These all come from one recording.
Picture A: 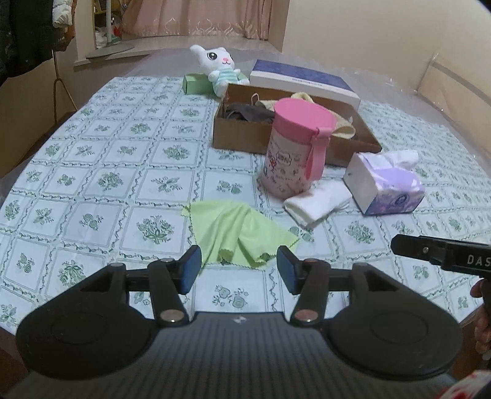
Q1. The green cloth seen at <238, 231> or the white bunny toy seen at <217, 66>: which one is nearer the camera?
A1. the green cloth

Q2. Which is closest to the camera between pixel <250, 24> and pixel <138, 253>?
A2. pixel <138, 253>

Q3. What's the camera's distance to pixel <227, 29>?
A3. about 171.9cm

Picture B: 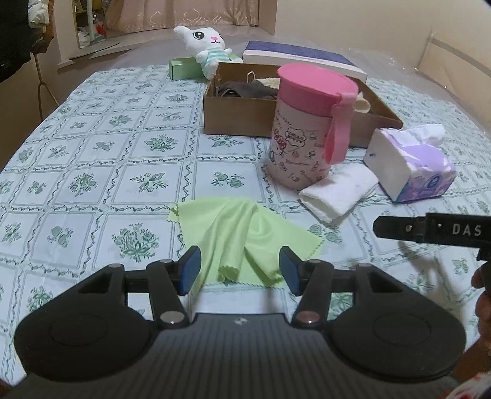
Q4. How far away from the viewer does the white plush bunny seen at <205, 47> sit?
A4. about 45.8cm

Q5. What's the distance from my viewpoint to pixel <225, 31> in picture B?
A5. about 129.9cm

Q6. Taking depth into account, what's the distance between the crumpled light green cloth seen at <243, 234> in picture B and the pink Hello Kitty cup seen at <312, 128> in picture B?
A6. about 12.6cm

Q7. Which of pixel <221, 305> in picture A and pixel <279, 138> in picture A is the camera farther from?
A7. pixel <279, 138> in picture A

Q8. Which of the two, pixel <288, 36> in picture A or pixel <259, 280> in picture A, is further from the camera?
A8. pixel <288, 36> in picture A

